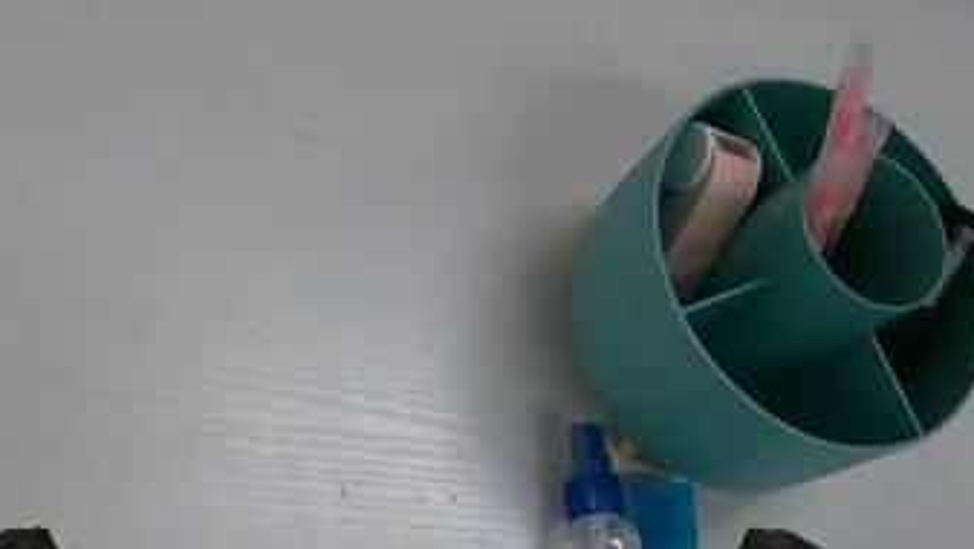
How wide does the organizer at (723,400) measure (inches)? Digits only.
6.5
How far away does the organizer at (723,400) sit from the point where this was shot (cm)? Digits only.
39.4
